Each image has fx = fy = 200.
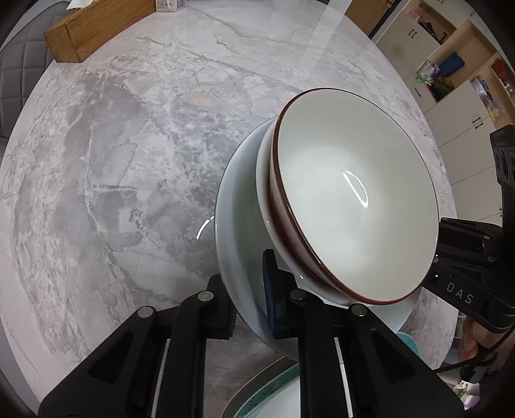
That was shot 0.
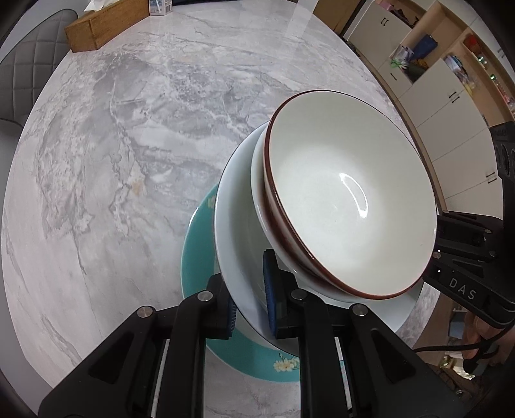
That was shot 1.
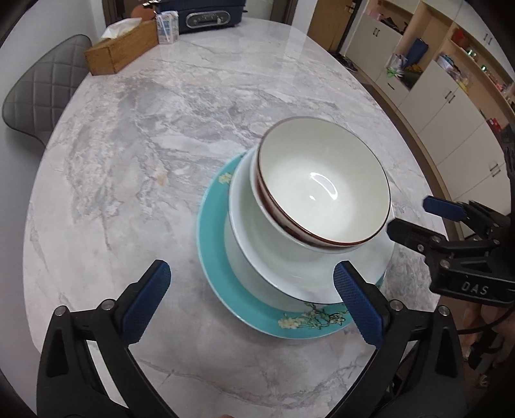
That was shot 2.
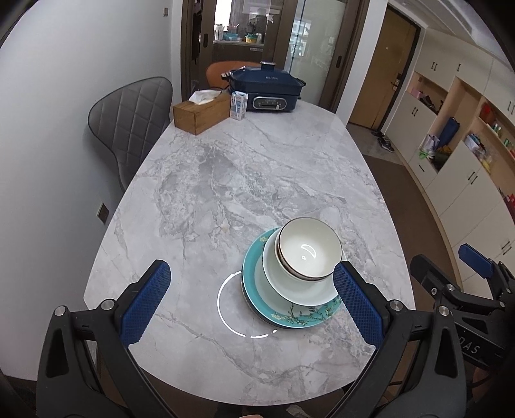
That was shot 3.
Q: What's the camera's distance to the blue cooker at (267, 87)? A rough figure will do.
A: 72 cm
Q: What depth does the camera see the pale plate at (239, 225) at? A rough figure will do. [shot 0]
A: 9 cm
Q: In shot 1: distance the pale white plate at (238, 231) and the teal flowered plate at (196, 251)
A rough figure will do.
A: 6 cm
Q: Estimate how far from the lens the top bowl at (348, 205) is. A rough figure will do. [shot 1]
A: 13 cm
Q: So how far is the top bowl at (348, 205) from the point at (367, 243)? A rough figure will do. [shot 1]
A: 3 cm
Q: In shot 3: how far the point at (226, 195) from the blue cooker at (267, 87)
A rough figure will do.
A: 53 cm
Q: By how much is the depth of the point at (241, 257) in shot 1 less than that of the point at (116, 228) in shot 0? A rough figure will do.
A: 4 cm
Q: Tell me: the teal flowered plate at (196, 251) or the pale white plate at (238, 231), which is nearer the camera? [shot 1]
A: the pale white plate
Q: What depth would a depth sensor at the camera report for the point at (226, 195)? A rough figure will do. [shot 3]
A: 50 cm
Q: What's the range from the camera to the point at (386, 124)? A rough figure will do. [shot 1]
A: 10 cm
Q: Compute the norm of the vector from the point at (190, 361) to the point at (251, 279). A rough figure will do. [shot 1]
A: 5 cm
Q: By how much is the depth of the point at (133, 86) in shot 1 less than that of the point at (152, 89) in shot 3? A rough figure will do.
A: 55 cm
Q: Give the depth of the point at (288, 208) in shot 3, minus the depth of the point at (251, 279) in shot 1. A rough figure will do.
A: 41 cm
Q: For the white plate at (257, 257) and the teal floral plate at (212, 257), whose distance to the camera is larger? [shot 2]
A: the teal floral plate
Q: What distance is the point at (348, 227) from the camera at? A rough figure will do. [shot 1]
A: 12 cm
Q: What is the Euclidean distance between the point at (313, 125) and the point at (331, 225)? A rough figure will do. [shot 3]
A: 55 cm
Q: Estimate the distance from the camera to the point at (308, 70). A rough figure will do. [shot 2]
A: 40 cm
